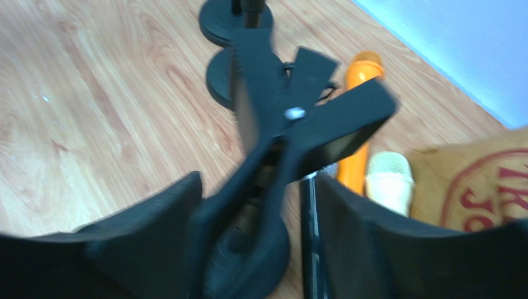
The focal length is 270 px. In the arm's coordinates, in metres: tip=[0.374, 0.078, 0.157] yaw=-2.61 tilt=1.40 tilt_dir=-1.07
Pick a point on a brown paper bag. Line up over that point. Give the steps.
Brown paper bag: at (470, 199)
Spot straight below the gripper: (235, 234)
Offset right in the image ≈ 0.178 m
Offset up in the image ≈ 0.009 m
Image right, in the arm's axes = (cos(yaw), sin(yaw)) = (cos(-2.61), sin(-2.61)) = (-0.862, -0.507)
Image up, in the arm's axes = (-sin(yaw), cos(yaw)) = (0.507, -0.862)
Move = offset right × image right + offset up × image up = 0.178 × (-0.862, -0.507) + 0.009 × (0.507, -0.862) = (-0.149, -0.098) m
New position = tip + move = (0.374, 0.078) + (-0.149, -0.098) = (0.225, -0.020) m
Distance to move = √((-0.149)² + (-0.098)²) = 0.178 m
Lined up already (within 0.02 m)? 0.178 ≥ 0.02, so no
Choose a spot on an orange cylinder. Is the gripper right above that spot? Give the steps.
Orange cylinder: at (365, 68)
Spot straight below the gripper: (235, 234)
Offset right in the image ≈ 0.152 m
Offset up in the image ≈ 0.195 m
Image right, in the arm's axes = (cos(yaw), sin(yaw)) = (cos(-2.61), sin(-2.61)) = (-0.862, -0.507)
Image up, in the arm's axes = (-sin(yaw), cos(yaw)) = (0.507, -0.862)
Move = offset right × image right + offset up × image up = 0.152 × (-0.862, -0.507) + 0.195 × (0.507, -0.862) = (-0.032, -0.245) m
New position = tip + move = (0.374, 0.078) + (-0.032, -0.245) = (0.342, -0.167) m
Distance to move = √((-0.032)² + (-0.245)²) = 0.247 m
Lined up (within 0.02 m)? 0.247 ≥ 0.02, so no
